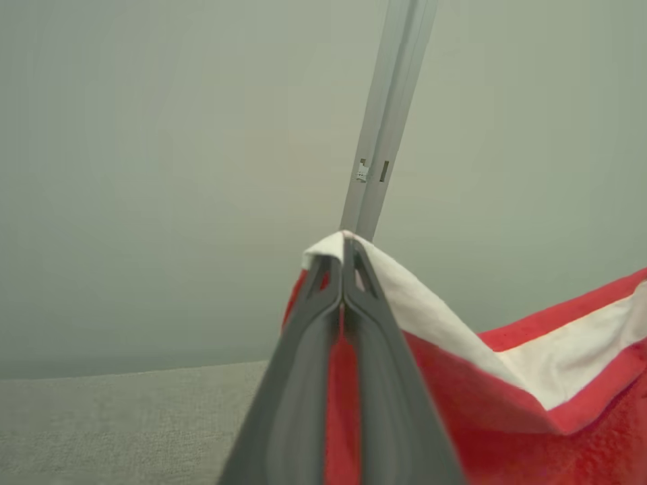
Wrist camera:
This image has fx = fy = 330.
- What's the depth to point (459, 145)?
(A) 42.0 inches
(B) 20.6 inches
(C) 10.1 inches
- B
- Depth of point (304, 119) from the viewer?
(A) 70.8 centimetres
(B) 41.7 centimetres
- B
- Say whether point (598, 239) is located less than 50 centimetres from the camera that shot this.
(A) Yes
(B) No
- B
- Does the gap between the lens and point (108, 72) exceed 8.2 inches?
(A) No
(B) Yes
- B
